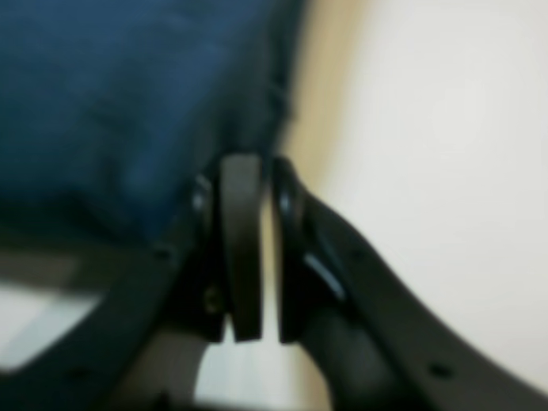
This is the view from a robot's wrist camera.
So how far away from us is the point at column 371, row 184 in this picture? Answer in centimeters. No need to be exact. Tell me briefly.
Depth: 15 cm.
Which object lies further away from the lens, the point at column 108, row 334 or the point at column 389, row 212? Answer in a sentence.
The point at column 389, row 212 is more distant.
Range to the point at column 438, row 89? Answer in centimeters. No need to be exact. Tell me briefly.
16 cm from the camera.
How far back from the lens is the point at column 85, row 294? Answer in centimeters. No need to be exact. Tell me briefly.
Depth: 14 cm.
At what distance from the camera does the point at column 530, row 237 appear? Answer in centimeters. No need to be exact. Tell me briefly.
Somewhere near 14 cm.
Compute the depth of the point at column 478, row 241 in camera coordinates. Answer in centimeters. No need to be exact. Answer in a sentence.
Its depth is about 14 cm.
